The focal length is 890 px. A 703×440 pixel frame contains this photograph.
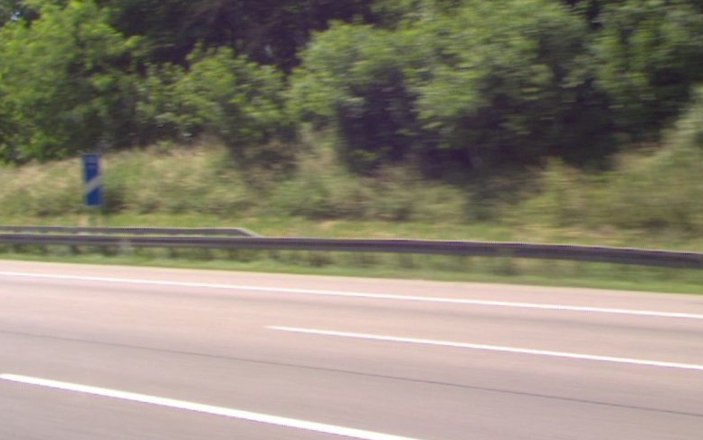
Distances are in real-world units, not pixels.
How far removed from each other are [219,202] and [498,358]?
19485 mm

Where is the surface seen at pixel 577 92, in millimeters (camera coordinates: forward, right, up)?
(22845, 5928, 3192)

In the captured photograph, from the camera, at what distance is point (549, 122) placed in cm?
2298

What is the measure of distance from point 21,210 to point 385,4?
15.2 metres

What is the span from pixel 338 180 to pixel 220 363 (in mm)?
16644

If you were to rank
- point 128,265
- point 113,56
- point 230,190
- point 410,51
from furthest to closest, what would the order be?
1. point 113,56
2. point 230,190
3. point 410,51
4. point 128,265

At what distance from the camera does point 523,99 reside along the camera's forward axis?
72.9 ft

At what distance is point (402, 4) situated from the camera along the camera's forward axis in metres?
29.7

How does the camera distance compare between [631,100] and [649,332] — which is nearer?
[649,332]

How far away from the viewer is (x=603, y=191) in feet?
68.0

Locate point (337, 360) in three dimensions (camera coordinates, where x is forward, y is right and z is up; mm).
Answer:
(8797, -135, -1330)

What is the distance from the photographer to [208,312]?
12908 mm

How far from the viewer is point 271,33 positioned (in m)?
36.6

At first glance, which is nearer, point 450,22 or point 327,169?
point 450,22

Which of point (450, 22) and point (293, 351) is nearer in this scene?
point (293, 351)

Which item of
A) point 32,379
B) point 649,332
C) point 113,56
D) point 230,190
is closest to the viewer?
point 32,379

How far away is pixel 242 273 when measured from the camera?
67.1 ft

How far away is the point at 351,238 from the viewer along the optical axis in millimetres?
23481

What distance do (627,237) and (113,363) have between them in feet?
44.8

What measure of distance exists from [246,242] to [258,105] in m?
7.18

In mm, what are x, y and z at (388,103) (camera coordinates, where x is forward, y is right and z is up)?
(25857, 1096, 3271)

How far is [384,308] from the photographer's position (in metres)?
13.3

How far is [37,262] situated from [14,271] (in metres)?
3.80
